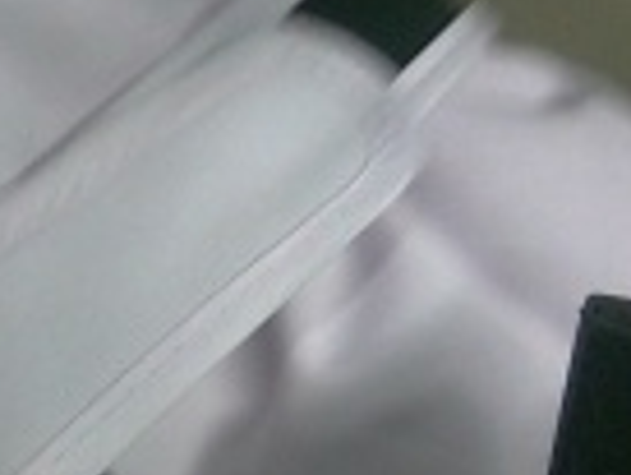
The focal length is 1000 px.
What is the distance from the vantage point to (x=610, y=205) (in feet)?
0.436

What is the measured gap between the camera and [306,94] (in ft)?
0.373

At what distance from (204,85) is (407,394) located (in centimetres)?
4.0

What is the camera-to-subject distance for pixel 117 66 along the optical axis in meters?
0.109

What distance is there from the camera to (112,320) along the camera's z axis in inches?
3.73

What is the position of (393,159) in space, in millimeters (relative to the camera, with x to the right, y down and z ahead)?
(8, -9, 118)

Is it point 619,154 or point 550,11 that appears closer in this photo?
point 619,154

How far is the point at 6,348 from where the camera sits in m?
0.088

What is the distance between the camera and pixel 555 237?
127mm

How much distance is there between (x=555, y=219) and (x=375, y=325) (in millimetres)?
28

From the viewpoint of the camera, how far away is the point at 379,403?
0.360ft

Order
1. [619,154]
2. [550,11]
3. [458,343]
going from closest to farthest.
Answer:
[458,343], [619,154], [550,11]

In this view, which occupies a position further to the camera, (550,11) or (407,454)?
(550,11)

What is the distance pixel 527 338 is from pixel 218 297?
0.037 m

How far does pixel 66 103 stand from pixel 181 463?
4.0cm

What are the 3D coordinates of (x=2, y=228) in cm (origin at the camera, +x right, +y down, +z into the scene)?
(-3.0, -0.1, 9.4)

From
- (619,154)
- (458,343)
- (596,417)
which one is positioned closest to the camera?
(596,417)

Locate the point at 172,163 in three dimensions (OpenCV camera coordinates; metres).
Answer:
(-0.015, -0.008, 0.104)

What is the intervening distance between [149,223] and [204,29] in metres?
0.026

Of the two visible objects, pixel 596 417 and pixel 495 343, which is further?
pixel 495 343

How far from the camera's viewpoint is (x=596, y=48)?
0.165 meters

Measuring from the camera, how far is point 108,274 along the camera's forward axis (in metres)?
0.096
